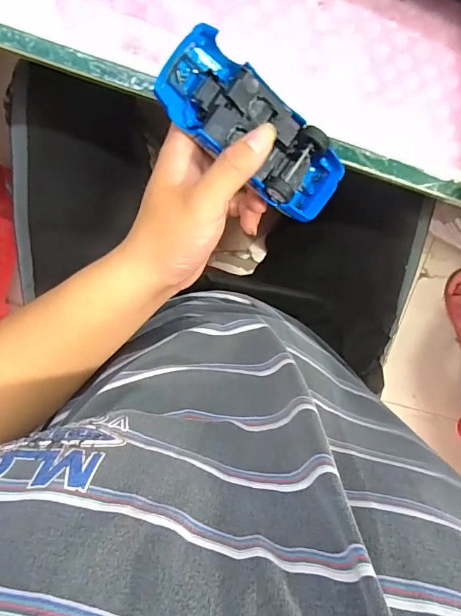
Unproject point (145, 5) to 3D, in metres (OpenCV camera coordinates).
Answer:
(-0.064, -0.226, 0.317)

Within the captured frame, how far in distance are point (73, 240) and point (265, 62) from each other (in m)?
0.301

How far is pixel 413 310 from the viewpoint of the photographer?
1.192m

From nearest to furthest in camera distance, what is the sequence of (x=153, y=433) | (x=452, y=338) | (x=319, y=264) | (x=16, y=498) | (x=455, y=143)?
(x=16, y=498) → (x=153, y=433) → (x=455, y=143) → (x=319, y=264) → (x=452, y=338)

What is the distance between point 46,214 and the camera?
492mm

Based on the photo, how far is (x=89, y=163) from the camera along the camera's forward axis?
50.8 centimetres

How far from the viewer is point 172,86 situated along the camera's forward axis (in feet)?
0.868

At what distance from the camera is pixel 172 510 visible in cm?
20.1

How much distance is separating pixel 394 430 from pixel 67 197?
0.427 metres

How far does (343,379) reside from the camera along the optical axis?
1.234ft

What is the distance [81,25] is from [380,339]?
42.7 cm

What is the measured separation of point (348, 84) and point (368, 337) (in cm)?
27.7

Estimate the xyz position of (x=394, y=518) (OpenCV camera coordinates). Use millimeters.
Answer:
(82, 106, 214)

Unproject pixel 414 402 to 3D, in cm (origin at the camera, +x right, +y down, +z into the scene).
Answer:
(52.6, 27.0, 121.2)

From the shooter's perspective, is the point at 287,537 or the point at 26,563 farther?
the point at 287,537

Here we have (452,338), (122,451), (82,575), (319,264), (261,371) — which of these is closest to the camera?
(82,575)

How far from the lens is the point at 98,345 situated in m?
0.319

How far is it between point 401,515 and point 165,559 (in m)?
0.121

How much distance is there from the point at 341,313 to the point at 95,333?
0.294 m

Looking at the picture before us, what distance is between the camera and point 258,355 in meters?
0.329

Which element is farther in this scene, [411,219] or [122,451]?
[411,219]

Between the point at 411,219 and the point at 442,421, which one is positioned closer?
the point at 411,219

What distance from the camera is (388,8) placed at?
33.1cm
